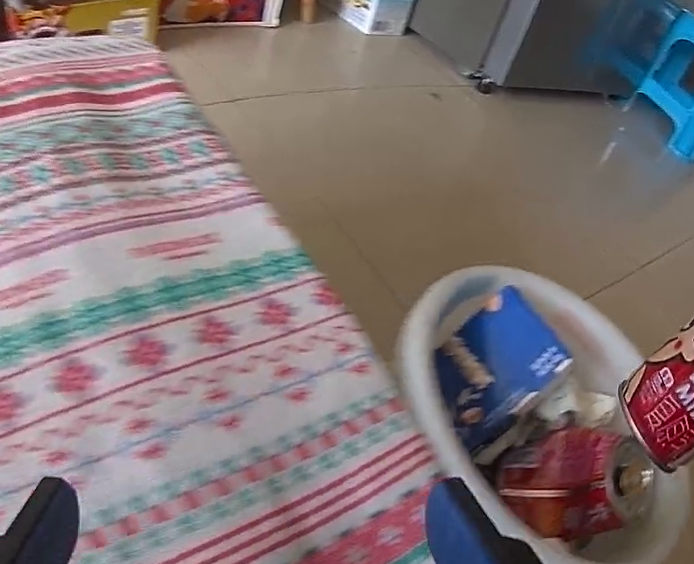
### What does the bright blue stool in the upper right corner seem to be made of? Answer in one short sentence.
It seems to be made of plastic.

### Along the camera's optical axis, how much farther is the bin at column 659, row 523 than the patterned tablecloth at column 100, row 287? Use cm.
Around 3.1 centimetres

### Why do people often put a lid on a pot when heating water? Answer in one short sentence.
A lid traps heat, so the water boils sooner.

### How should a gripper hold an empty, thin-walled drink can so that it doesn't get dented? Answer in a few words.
Gently, around its sides

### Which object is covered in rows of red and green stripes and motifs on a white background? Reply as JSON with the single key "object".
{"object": "patterned cloth"}

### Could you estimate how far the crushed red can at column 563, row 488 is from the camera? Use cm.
Around 26.3 centimetres

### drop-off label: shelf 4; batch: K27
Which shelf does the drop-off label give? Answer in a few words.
Shelf 4

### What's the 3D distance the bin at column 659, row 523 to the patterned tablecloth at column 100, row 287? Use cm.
Around 29.1 centimetres

